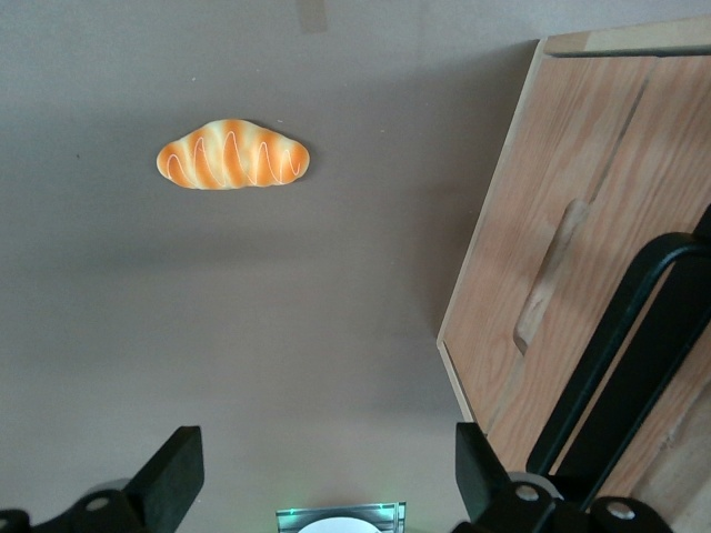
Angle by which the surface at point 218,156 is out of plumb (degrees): 84
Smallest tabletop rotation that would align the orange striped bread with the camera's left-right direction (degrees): 4
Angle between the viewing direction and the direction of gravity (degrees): 25
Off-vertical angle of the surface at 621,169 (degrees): 1
